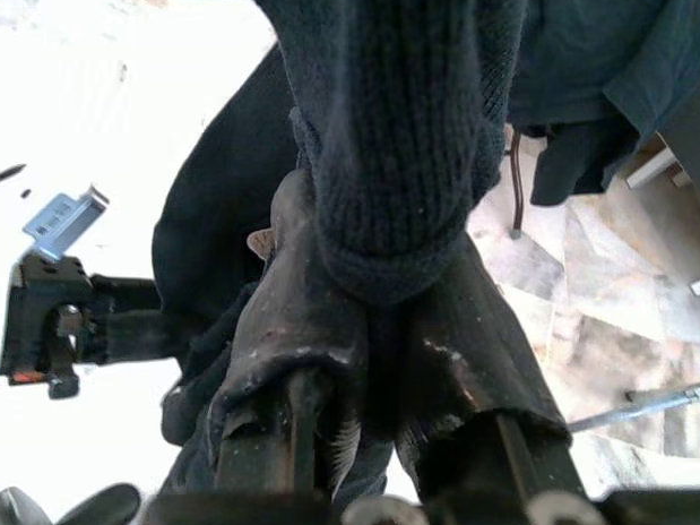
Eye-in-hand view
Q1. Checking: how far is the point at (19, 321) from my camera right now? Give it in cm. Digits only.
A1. 20.1

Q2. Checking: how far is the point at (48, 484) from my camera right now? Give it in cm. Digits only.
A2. 69.7

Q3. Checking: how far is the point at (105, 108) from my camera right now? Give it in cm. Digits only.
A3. 103.2

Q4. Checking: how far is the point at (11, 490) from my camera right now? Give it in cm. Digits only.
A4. 46.5

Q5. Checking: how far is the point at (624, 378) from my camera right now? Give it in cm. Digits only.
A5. 107.9

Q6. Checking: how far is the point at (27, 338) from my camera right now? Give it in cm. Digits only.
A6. 20.8

